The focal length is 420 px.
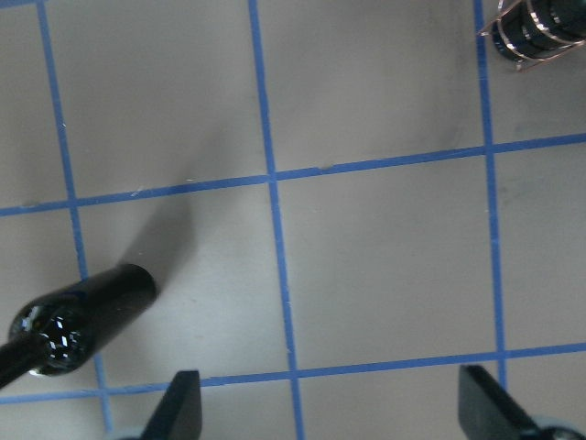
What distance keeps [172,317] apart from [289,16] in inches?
15.12

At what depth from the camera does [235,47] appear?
0.48 metres

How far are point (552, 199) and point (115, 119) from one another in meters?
0.52

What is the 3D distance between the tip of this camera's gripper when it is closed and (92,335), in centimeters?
28.1

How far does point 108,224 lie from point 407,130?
1.227 feet

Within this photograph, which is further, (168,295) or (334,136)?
(168,295)

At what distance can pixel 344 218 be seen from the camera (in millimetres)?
502

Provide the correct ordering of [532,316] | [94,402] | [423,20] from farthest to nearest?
[94,402]
[532,316]
[423,20]

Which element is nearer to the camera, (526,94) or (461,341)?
(526,94)

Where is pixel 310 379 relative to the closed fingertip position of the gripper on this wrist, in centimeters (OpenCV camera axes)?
(0.5, 14.3, 36.8)

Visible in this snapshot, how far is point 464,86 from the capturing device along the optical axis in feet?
1.57

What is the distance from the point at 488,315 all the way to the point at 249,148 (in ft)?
1.15

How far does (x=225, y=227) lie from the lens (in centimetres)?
50.9

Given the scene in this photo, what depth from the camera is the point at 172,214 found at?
1.673ft

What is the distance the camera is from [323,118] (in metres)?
0.49

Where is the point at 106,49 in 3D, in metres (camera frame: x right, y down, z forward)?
(-0.223, -0.195, 0.490)

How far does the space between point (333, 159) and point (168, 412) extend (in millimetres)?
405

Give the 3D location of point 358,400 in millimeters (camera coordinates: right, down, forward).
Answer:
(75, 228, 528)

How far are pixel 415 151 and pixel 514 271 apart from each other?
0.19m

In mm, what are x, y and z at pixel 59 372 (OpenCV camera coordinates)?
(-197, 128, 347)

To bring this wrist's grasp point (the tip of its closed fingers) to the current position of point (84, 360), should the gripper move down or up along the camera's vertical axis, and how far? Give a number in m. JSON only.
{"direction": "down", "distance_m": 0.061}

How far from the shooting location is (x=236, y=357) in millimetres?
528

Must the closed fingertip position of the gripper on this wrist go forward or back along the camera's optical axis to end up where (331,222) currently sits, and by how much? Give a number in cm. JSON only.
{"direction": "forward", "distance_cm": 34.3}

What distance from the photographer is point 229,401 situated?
536mm

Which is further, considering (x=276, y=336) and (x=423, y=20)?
(x=276, y=336)

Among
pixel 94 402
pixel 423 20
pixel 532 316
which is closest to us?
pixel 423 20

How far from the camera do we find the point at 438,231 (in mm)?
499
